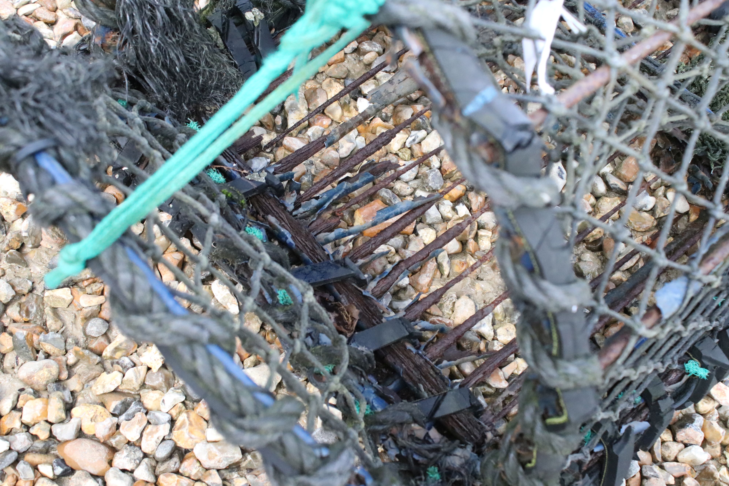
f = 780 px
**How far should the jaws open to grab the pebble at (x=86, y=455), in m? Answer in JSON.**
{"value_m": 0.03}

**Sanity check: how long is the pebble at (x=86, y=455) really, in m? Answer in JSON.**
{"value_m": 0.05}

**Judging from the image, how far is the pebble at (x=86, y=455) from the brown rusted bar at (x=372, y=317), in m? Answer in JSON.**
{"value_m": 0.28}

